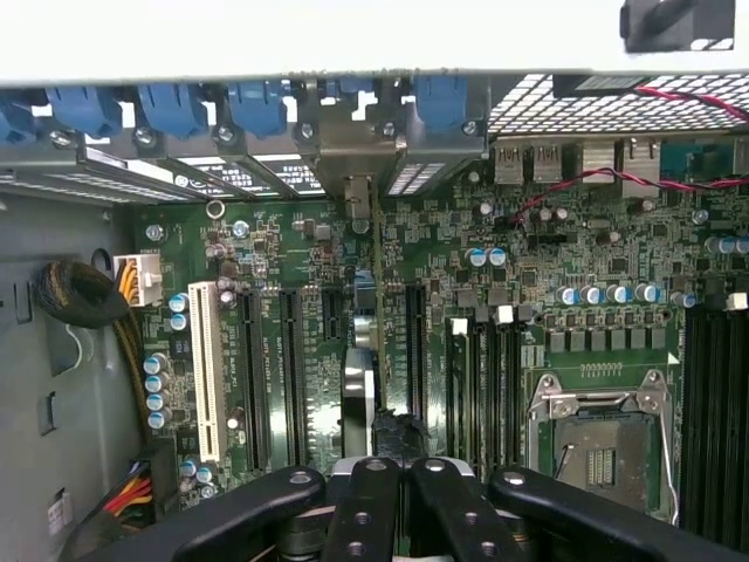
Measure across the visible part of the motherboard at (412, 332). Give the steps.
Actual span ≈ 27.6 cm
Edges: (143, 325), (686, 341)
Span in pixels = sqrt((686 - 143)^2 + (341 - 325)^2) = 543 px
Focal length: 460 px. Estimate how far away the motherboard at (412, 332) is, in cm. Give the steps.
Distance from the camera = focal length * actual span / span in pixels = 460 * 27.6 / 543 = 23.4 cm
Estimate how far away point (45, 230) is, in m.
0.171
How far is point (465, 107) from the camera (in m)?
0.105
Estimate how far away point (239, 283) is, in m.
0.226
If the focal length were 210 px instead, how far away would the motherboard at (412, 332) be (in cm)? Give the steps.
Distance from the camera = focal length * actual span / span in pixels = 210 * 27.6 / 543 = 10.7 cm
